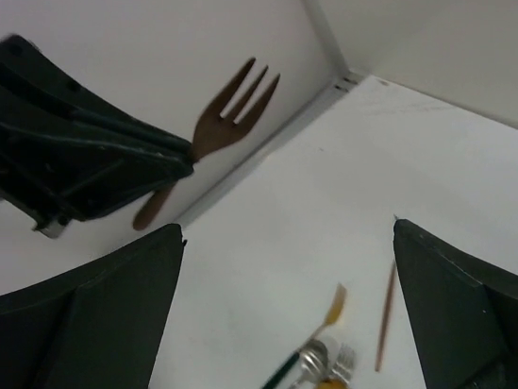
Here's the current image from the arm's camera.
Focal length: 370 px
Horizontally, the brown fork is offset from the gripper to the left.
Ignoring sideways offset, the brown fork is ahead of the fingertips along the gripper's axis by 5.7cm.
